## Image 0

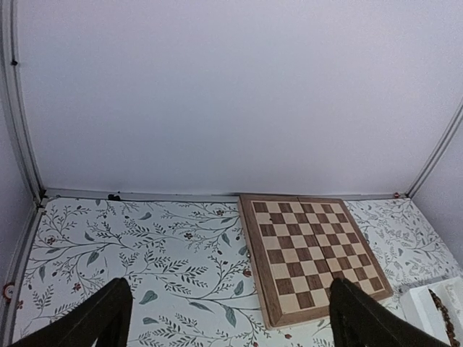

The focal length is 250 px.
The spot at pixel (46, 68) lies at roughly 312 millimeters from the camera.
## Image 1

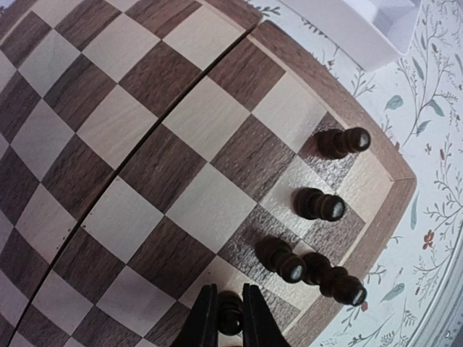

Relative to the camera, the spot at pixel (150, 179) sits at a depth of 105 millimeters.
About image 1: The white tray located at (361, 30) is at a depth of 125 millimeters.
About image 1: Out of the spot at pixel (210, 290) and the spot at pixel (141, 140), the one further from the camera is the spot at pixel (141, 140).
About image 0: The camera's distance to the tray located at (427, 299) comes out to 393 millimeters.
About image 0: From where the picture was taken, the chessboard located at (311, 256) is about 433 millimeters away.
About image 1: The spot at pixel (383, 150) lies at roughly 127 millimeters from the camera.
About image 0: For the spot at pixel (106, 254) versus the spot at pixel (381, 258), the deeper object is the spot at pixel (381, 258).
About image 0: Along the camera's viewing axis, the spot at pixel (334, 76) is 442 millimeters out.
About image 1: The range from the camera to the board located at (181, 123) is 108 millimeters.
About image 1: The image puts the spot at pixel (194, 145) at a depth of 108 millimeters.
